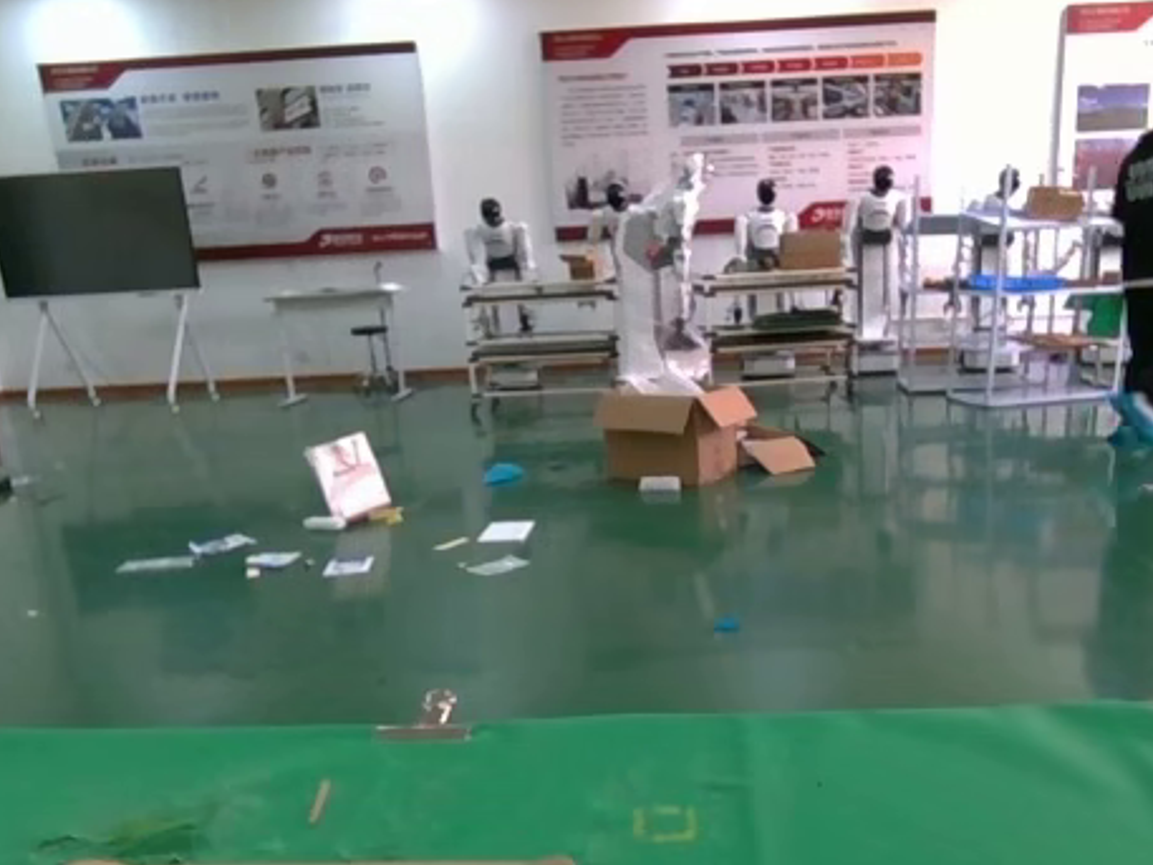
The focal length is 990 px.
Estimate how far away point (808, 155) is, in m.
6.887
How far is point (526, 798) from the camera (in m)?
0.668
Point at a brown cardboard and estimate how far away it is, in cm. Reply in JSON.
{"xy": [659, 435], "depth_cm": 438.9}
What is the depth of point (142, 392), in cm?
722.8
